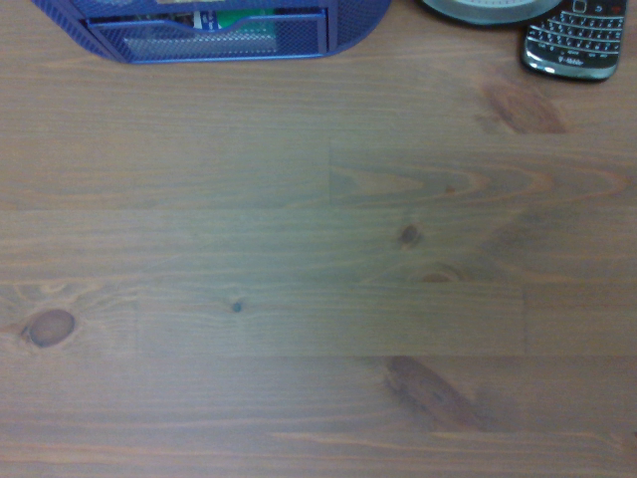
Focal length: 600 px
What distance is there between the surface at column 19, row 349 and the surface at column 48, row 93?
Estimated: 18.1 cm.
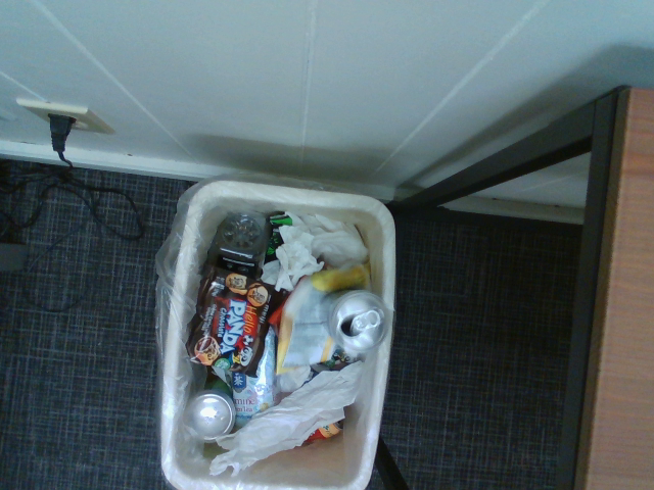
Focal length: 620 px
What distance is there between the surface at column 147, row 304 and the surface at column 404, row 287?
Estimated: 38.0 cm.
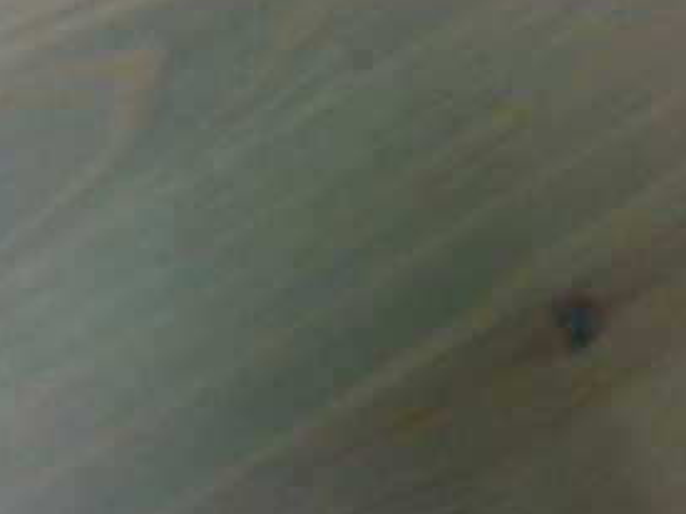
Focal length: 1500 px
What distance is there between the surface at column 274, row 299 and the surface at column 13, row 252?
Estimated: 4.2 cm.
